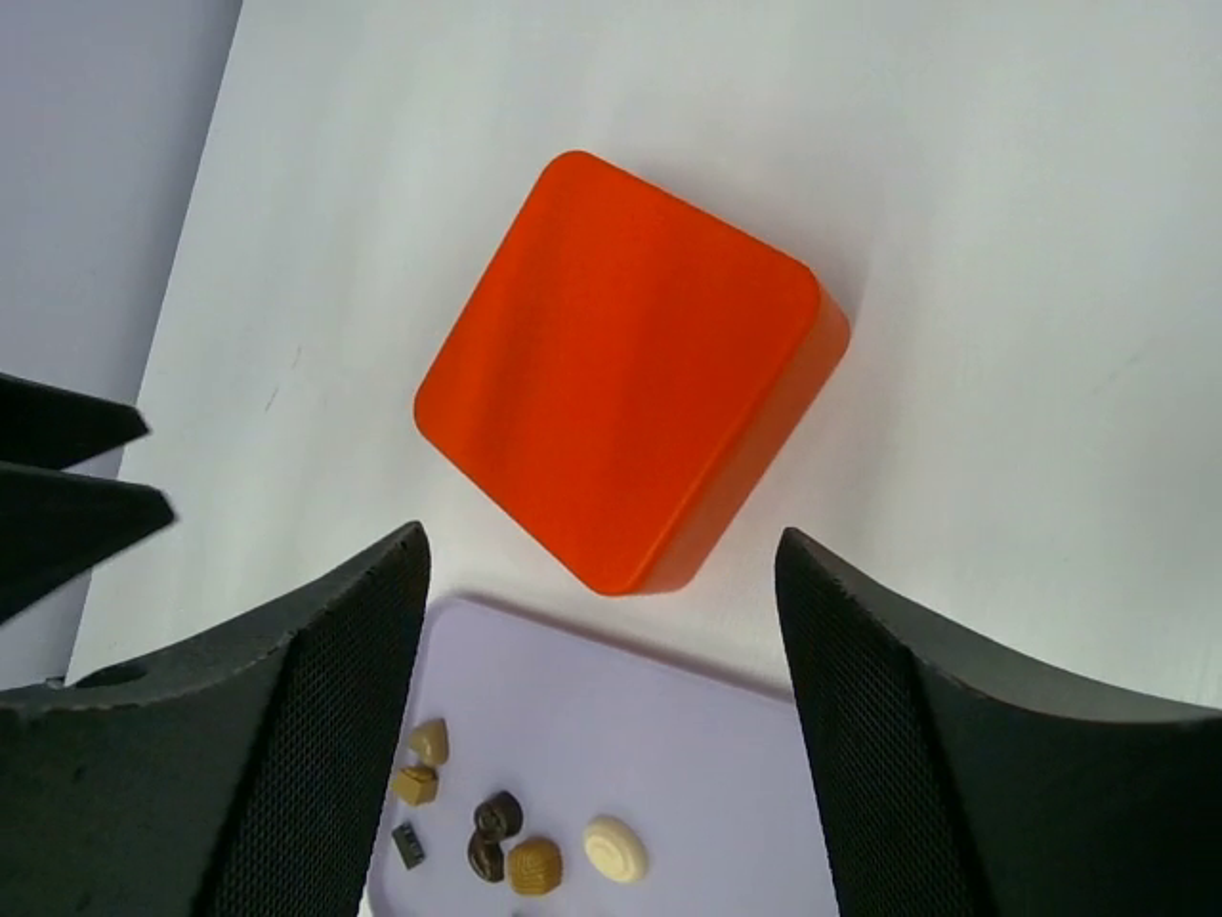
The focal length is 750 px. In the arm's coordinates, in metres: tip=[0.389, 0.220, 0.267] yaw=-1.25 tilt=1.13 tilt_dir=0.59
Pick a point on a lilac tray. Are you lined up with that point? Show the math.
Lilac tray: pixel (575, 725)
Spot straight below the gripper: (864, 577)
Gap right in the image ≈ -0.165 m
Gap up in the image ≈ -0.082 m
Image right, in the arm's axes = (cos(yaw), sin(yaw)) = (cos(-1.25), sin(-1.25)) = (0.315, -0.949)
Image up, in the arm's axes = (-sin(yaw), cos(yaw)) = (0.949, 0.315)
Move = gap right · image right + gap up · image up = -0.165 · (0.315, -0.949) + (-0.082) · (0.949, 0.315) = (-0.130, 0.131) m
Goal = tip + move = (0.389, 0.220) + (-0.130, 0.131) = (0.259, 0.351) m
Distance to move = √((-0.130)² + 0.131²) = 0.185 m
Lined up (within 0.02 m)? 0.185 ≥ 0.02, so no
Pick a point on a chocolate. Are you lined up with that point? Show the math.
Chocolate: pixel (499, 816)
Spot straight below the gripper: (864, 577)
Gap right in the image ≈ -0.210 m
Gap up in the image ≈ -0.136 m
Image right, in the arm's axes = (cos(yaw), sin(yaw)) = (cos(-1.25), sin(-1.25)) = (0.315, -0.949)
Image up, in the arm's axes = (-sin(yaw), cos(yaw)) = (0.949, 0.315)
Move = gap right · image right + gap up · image up = -0.210 · (0.315, -0.949) + (-0.136) · (0.949, 0.315) = (-0.195, 0.156) m
Goal = tip + move = (0.389, 0.220) + (-0.195, 0.156) = (0.194, 0.376) m
Distance to move = √((-0.195)² + 0.156²) = 0.250 m
Lined up (within 0.02 m)? 0.250 ≥ 0.02, so no
